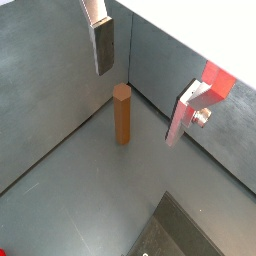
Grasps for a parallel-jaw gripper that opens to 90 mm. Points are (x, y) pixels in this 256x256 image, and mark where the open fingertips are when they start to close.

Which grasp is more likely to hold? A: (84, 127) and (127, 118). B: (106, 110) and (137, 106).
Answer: B

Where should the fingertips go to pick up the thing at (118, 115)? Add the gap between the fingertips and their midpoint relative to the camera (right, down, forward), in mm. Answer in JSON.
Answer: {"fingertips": [[108, 108], [136, 107]], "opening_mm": 51, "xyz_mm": [-5, -29, 286]}

